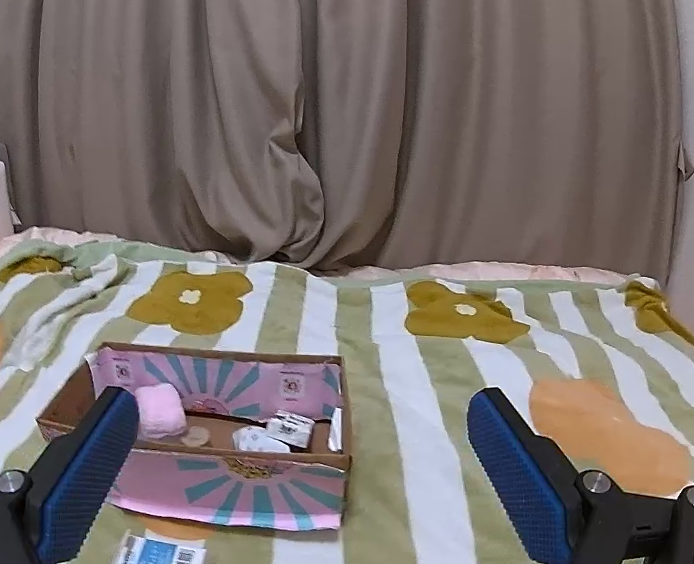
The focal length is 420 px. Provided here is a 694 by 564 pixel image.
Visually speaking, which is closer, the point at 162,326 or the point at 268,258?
the point at 162,326

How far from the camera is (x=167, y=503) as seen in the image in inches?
13.76

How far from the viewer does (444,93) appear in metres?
0.982

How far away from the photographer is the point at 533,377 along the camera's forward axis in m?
0.542

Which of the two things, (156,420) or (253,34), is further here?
(253,34)

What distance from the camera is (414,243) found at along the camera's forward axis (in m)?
1.147

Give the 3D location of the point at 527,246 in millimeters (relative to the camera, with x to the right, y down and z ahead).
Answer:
(510, -97, 1104)

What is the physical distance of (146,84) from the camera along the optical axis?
96.4 centimetres

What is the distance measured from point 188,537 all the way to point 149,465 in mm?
91

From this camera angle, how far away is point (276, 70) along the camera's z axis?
892 mm

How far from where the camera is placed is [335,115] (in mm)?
959

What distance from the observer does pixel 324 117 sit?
0.969m

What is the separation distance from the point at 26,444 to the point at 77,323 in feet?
1.056

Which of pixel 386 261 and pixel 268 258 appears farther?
pixel 386 261

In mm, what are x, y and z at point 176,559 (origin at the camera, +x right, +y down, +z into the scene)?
(-145, 253, 296)

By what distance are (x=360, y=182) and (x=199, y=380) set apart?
0.644 metres

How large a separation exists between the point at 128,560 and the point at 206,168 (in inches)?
36.92

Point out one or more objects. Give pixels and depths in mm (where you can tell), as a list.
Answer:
- carded box (157,562): 288 mm
- cardboard box (231,483): 338 mm
- grey curtain (299,49): 882 mm
- green-striped floral blanket (538,425)
- pink roll (160,411): 424 mm
